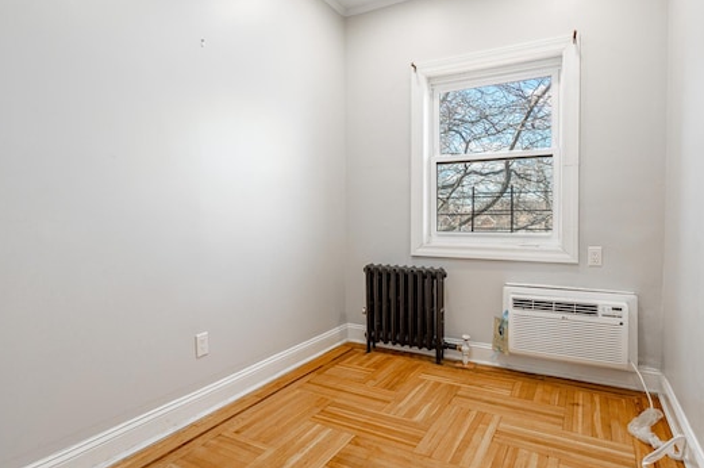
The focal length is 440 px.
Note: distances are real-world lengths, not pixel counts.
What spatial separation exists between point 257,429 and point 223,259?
934 mm

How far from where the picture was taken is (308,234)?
10.6ft

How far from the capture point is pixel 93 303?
181 cm

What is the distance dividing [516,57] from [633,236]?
4.51 ft

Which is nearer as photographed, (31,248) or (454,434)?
(31,248)

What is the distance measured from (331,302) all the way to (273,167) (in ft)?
4.12

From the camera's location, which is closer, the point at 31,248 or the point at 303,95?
the point at 31,248

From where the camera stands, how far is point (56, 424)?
1.67 metres

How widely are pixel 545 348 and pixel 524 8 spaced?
2.25 metres

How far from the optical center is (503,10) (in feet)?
10.0

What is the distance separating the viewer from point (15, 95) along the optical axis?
1.55m

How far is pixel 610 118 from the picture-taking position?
279 centimetres

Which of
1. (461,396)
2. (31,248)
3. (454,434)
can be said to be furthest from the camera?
(461,396)

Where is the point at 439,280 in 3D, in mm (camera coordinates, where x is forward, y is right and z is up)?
(3163, 624, -335)

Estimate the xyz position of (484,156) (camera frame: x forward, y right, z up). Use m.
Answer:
(3.25, 0.96, 0.57)

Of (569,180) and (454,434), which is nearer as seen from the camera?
(454,434)

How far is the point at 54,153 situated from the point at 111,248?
45 centimetres

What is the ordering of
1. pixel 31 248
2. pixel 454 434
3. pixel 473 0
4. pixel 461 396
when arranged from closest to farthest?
pixel 31 248 → pixel 454 434 → pixel 461 396 → pixel 473 0

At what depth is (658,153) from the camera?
105 inches

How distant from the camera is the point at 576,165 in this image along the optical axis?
2.88 m

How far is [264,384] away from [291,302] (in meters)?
0.59

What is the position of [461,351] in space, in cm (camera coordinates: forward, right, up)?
(321, 79, -85)

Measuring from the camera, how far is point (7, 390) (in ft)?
5.00
